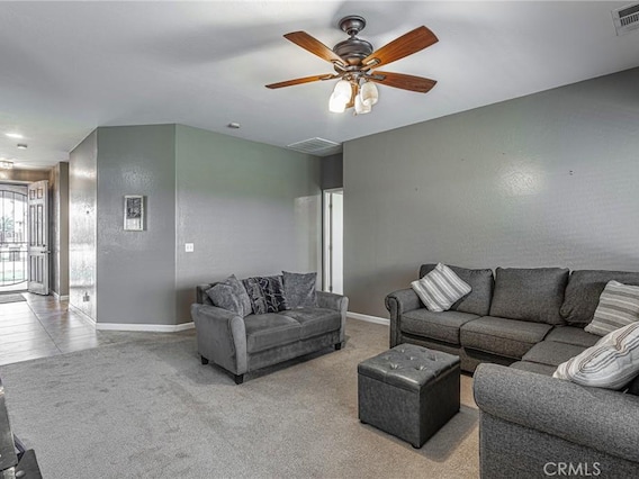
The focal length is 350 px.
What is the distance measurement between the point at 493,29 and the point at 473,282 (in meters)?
2.39

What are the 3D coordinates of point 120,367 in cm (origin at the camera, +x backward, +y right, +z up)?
(-349, -194, -125)

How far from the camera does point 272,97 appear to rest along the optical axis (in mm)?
3834

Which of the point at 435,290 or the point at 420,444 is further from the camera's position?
the point at 435,290

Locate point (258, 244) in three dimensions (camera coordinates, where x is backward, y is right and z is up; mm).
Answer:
(-5756, -992, -83)

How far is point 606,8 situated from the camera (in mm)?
2327

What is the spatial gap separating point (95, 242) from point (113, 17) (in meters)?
3.52

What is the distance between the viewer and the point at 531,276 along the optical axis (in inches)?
135

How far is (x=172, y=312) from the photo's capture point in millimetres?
4867

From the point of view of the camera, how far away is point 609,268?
10.8 feet

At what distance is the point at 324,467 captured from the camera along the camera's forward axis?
199 centimetres

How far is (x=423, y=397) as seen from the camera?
7.12ft

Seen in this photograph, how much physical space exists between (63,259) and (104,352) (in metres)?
4.21

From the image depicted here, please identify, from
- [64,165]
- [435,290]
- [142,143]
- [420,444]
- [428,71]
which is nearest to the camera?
[420,444]

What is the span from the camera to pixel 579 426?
136 centimetres

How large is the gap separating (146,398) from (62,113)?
11.9 feet

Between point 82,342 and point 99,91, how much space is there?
9.49 ft

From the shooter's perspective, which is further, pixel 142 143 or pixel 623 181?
pixel 142 143

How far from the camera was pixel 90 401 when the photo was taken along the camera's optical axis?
277 centimetres

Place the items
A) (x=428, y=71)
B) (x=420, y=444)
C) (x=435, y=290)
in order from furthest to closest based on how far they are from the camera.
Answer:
1. (x=435, y=290)
2. (x=428, y=71)
3. (x=420, y=444)

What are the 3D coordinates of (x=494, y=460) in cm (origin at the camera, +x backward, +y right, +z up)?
(-160, 80, -101)

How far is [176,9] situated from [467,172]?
3422 mm

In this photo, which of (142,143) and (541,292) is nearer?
(541,292)
